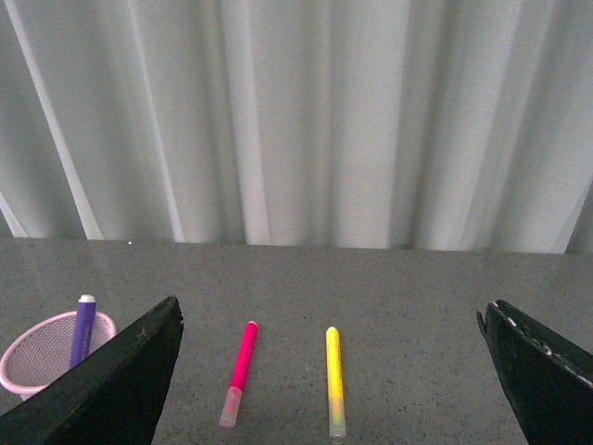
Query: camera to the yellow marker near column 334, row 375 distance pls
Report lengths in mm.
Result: It's about 403 millimetres away.
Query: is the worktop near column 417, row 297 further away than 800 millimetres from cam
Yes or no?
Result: No.
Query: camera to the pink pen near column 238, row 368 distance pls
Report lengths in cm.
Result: I'd estimate 41.3 centimetres.
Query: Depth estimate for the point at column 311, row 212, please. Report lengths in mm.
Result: Its depth is about 649 millimetres.
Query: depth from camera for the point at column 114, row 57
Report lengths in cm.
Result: Roughly 53.5 centimetres from the viewpoint.
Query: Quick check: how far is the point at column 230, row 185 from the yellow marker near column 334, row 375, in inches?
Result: Estimated: 14.6 inches.
